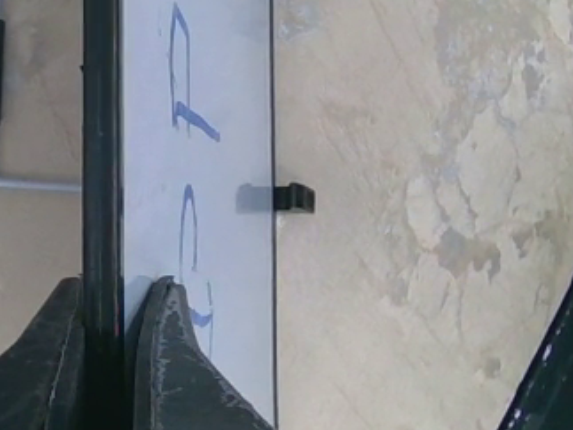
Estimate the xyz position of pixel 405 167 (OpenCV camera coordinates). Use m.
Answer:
(0.068, -0.029, 0.473)

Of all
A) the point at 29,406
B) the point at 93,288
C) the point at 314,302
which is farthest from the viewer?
the point at 314,302

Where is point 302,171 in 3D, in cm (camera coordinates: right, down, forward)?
(0.7, -2.5, 44.2)

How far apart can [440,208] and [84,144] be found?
1.273 feet

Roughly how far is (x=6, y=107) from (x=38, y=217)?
58 mm

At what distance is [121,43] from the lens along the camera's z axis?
0.376 feet

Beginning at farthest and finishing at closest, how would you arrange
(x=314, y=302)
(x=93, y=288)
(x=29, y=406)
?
(x=314, y=302) > (x=93, y=288) > (x=29, y=406)

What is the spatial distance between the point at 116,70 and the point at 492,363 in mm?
425

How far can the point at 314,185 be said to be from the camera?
1.459 ft

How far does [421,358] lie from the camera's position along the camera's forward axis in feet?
1.552

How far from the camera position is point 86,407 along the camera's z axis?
9.9 cm

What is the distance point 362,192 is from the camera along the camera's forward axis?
0.459 m

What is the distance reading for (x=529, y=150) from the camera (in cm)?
51.6

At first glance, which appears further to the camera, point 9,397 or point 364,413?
point 364,413

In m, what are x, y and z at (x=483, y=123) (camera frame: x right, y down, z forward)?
(0.120, -0.058, 0.500)

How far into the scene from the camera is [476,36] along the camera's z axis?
50.0cm

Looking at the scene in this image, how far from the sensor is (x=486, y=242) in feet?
1.633

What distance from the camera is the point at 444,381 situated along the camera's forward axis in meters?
0.480

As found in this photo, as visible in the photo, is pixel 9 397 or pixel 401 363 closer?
pixel 9 397

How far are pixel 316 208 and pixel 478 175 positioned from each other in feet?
0.378

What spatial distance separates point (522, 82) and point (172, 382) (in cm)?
46.5

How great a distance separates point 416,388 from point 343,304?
6.9 cm
